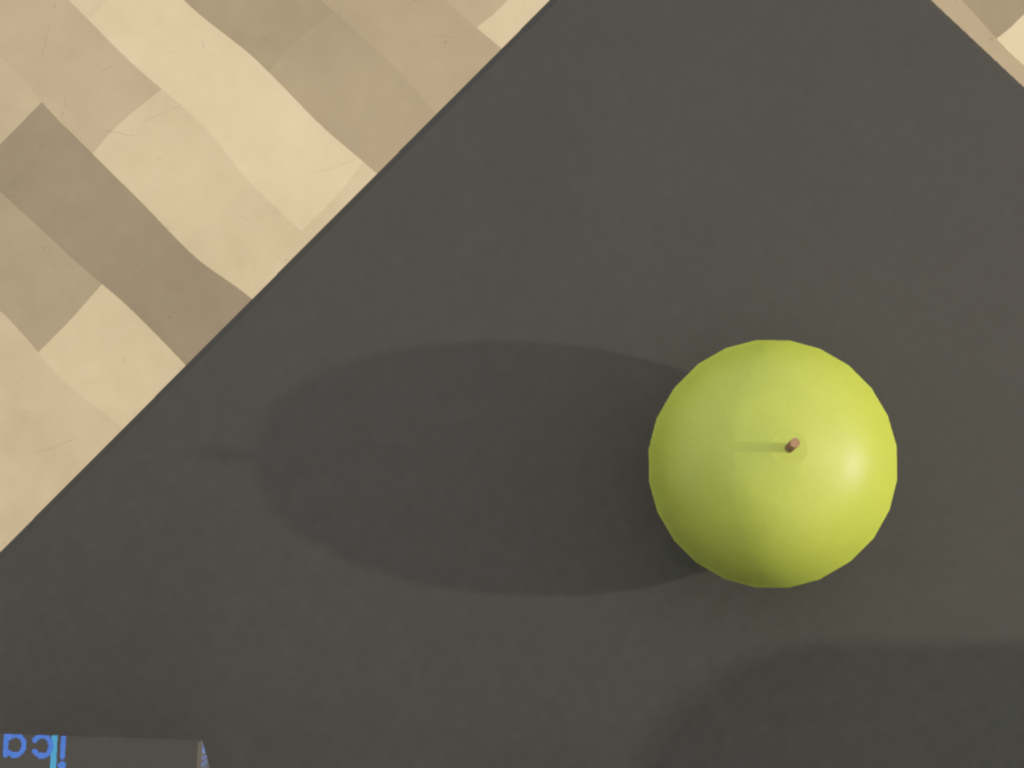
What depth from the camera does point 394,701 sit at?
95.8cm

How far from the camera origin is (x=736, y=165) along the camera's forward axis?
988mm

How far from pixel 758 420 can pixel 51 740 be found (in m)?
0.235

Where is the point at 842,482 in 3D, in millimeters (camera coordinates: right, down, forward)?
(86, 26, 917)

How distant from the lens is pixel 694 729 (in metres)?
0.962

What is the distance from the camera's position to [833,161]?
0.990 meters

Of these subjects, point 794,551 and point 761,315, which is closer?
point 794,551

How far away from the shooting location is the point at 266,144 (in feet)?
5.855

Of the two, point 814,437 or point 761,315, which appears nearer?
point 814,437

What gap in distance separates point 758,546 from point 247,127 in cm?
90.4

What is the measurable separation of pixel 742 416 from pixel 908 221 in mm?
103

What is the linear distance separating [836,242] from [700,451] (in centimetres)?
9.7

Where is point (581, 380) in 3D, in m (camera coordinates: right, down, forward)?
(0.019, -0.001, 0.975)

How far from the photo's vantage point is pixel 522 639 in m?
0.963

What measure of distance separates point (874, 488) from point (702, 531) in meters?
0.046

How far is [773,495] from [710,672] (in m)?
0.073

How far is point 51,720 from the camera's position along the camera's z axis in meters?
0.950

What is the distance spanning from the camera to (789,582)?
93.4 cm

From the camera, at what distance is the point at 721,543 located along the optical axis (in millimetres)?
923

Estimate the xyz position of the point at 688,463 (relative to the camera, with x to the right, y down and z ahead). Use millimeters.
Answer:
(46, 21, 921)
